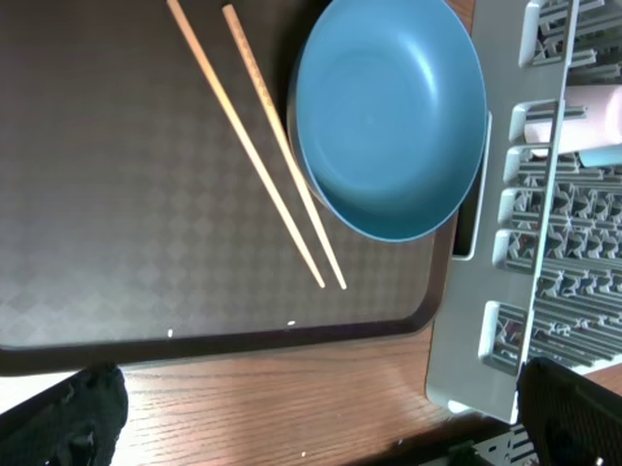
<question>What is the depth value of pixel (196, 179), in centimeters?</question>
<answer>Approximately 29.9 cm.</answer>
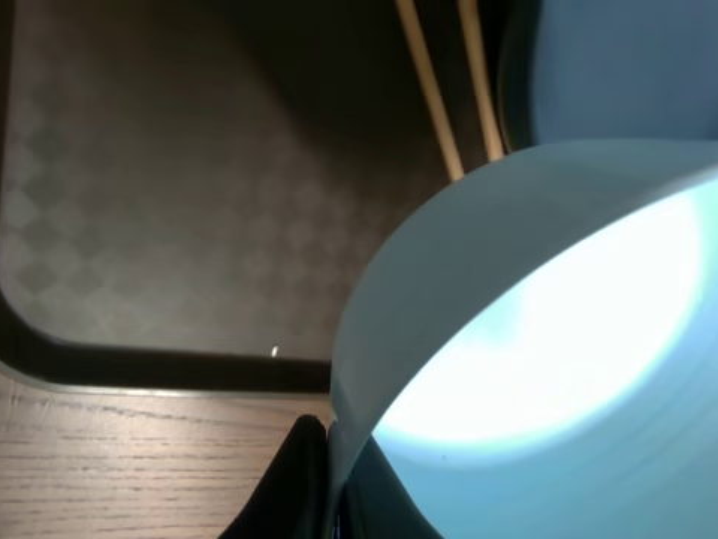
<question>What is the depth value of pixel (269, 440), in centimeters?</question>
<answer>Approximately 25.5 cm.</answer>
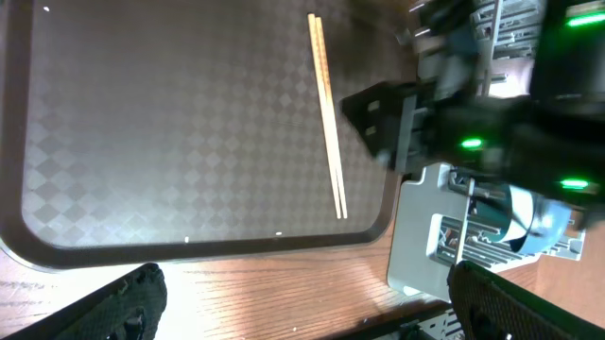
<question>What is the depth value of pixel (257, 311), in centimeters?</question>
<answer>Approximately 35.1 cm.</answer>
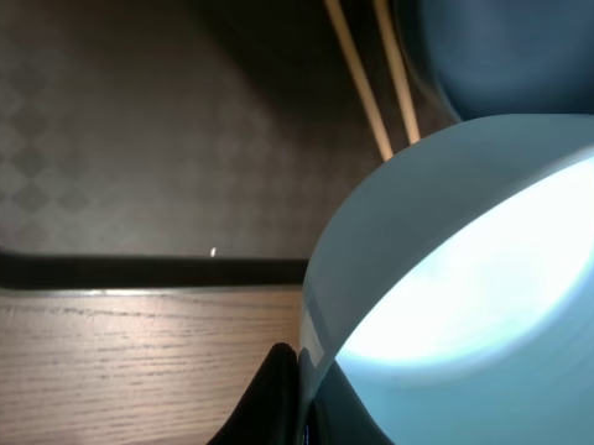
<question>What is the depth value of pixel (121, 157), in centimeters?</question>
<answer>Approximately 19.2 cm.</answer>
